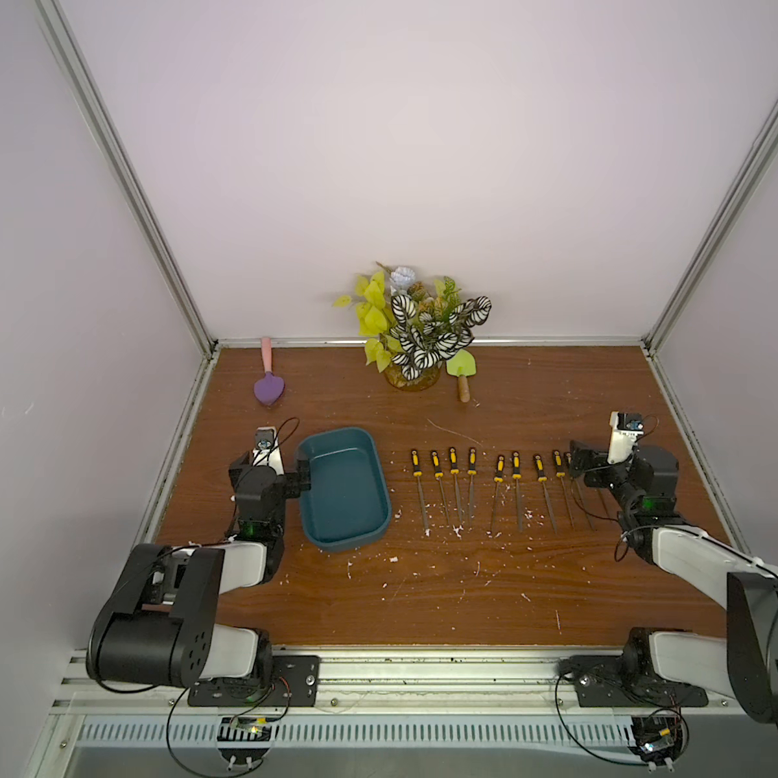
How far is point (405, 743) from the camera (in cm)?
70.1
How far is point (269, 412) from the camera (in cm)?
112.0
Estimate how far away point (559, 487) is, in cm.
97.1
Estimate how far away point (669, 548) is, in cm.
61.8
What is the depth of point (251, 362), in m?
1.207
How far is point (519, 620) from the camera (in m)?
0.813
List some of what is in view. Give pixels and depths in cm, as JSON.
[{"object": "potted artificial plant", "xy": [409, 328], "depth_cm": 90.1}, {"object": "green trowel wooden handle", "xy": [463, 365], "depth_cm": 119.3}]
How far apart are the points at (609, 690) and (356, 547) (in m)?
0.473
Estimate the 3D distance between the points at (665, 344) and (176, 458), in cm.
125.1
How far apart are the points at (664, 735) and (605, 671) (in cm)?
10.9
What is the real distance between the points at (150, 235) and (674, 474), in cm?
107.5
